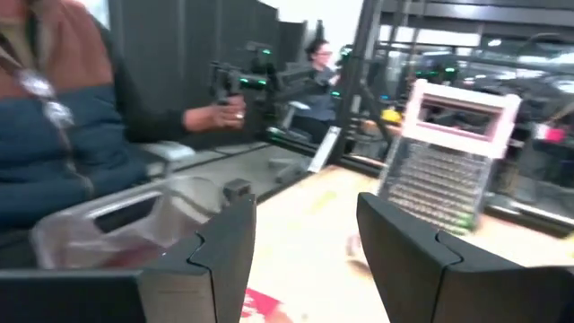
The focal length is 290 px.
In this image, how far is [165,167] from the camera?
893mm

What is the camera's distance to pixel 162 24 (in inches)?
103.60

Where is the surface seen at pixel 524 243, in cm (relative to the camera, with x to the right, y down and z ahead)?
(46.8, 16.5, 56.6)

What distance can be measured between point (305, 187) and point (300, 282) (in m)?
0.301

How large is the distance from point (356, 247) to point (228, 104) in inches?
18.83

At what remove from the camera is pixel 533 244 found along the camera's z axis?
1.862 feet

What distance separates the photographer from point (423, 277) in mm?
66

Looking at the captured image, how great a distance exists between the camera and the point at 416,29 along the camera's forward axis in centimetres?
446.1

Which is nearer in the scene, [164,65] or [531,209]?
[531,209]

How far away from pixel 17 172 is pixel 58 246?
40.5 centimetres

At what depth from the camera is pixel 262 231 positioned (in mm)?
449

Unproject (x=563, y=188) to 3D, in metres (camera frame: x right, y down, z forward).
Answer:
(3.687, 0.394, 3.834)

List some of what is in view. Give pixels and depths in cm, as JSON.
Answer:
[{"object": "tub", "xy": [117, 223], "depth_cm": 27.7}, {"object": "grater", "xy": [449, 161], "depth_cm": 34.1}]

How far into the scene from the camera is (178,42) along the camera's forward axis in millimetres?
2794

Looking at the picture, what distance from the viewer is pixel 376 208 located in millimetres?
91

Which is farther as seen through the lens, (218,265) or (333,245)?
(333,245)

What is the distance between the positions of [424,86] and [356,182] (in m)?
0.394

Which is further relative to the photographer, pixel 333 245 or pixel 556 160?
pixel 556 160
